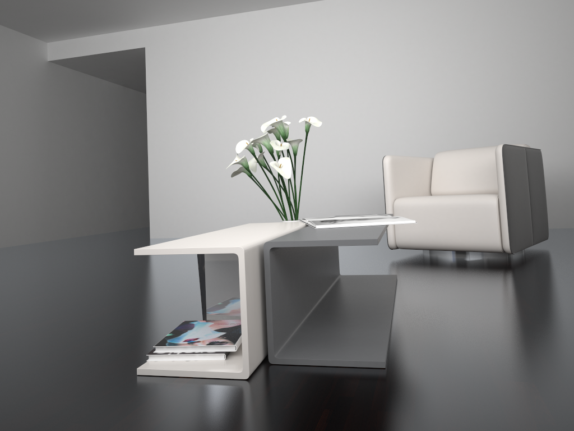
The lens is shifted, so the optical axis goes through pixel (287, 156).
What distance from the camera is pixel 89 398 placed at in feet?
3.65

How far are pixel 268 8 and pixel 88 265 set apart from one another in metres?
3.35

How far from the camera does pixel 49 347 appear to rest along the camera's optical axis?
5.03 feet

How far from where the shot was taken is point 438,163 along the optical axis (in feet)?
11.9

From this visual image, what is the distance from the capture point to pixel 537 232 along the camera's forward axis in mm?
3119

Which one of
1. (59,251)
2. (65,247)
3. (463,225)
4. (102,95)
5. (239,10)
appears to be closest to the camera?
(463,225)

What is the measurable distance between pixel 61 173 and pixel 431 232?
16.7ft

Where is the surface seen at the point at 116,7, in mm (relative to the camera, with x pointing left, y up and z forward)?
(1817, 1581, 5255)

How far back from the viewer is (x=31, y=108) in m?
5.96

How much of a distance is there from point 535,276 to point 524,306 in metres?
0.62

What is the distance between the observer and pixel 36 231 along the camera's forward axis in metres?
5.91

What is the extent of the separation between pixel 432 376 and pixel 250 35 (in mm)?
4823

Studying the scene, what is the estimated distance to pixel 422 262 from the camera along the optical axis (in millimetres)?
2902

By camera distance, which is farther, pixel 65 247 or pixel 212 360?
pixel 65 247

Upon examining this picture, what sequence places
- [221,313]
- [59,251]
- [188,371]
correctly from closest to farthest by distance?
1. [188,371]
2. [221,313]
3. [59,251]

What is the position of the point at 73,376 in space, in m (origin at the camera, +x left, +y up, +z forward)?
(0.55, -0.56, 1.26)

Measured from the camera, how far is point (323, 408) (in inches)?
39.5

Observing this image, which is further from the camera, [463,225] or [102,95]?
[102,95]

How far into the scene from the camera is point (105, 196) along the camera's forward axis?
722cm

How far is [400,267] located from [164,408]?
194 cm

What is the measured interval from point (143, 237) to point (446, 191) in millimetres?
3887

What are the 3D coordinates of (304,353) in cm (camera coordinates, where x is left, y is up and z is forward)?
(-5, -52, 130)

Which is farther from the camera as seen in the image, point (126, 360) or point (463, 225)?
point (463, 225)
